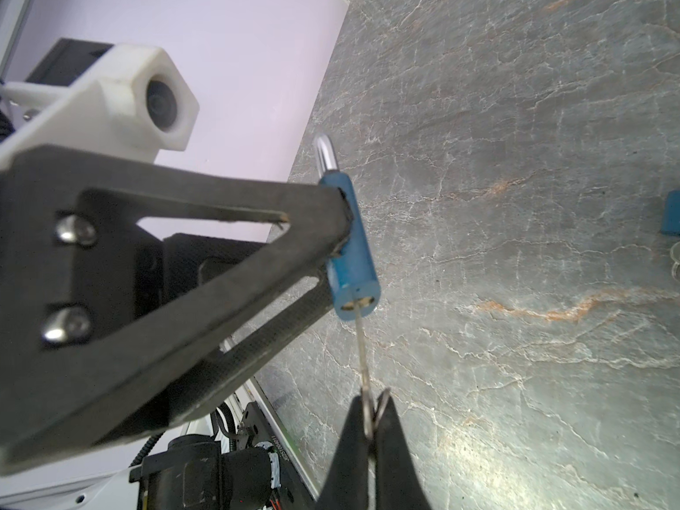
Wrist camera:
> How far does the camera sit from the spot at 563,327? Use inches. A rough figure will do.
8 in, roughly.
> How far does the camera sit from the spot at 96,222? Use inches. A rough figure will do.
3 in, roughly.
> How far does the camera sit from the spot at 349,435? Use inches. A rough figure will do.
3 in, roughly.
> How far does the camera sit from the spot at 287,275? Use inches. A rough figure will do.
3 in, roughly.
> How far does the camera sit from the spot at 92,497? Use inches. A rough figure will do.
12 in, roughly.
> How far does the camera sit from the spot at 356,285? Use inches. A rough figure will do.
3 in, roughly.
